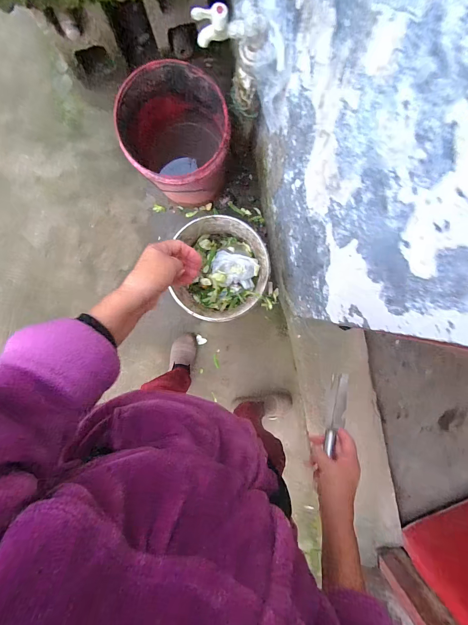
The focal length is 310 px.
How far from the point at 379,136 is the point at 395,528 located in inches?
51.80

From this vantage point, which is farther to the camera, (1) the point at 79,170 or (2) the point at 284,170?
(1) the point at 79,170

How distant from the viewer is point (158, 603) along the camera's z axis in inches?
6.21

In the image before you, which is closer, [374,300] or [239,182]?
[374,300]

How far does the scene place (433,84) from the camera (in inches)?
12.03

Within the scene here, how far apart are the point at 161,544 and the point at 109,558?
0.111 ft

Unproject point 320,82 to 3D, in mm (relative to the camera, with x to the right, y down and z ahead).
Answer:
(150, -398, 533)

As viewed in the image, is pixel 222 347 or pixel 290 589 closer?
pixel 290 589

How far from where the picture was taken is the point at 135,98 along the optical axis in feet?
2.81

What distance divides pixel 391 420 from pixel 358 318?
801 millimetres

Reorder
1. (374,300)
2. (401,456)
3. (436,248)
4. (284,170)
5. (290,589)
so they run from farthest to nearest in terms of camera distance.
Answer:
(401,456)
(284,170)
(374,300)
(436,248)
(290,589)

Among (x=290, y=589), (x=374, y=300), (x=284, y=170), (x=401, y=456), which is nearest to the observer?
(x=290, y=589)

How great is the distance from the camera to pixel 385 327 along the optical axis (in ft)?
1.63

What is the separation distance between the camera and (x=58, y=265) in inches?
47.53

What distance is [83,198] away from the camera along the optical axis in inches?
47.10

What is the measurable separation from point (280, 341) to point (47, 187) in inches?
42.39

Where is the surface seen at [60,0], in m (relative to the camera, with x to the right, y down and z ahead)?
(-0.422, -0.759, 0.751)

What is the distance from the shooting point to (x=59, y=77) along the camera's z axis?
44.20 inches

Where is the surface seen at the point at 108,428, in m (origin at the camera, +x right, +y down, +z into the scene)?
(-0.160, 0.148, 0.393)

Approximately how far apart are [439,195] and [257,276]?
0.75m

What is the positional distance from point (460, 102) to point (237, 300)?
0.87 meters

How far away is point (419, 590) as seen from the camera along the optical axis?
3.114ft

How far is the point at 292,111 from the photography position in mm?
685
